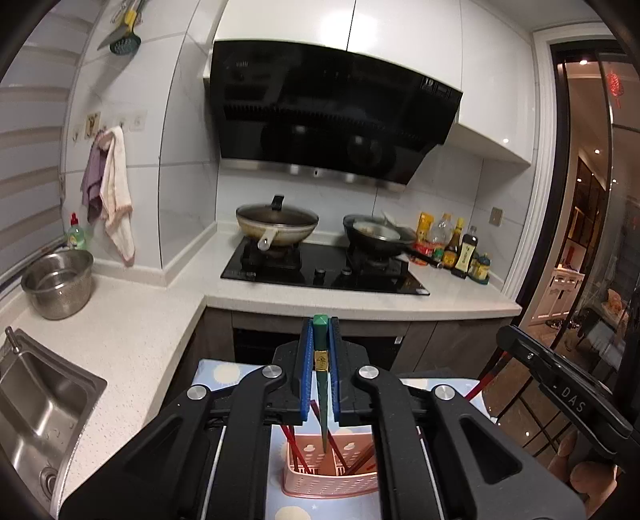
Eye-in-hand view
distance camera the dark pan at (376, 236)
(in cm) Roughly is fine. 88
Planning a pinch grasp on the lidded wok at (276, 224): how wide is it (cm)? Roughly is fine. 18
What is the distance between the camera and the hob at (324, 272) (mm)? 838
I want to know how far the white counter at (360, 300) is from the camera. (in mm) 771
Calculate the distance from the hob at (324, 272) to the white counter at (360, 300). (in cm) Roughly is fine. 16
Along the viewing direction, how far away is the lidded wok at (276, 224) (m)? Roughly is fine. 0.81
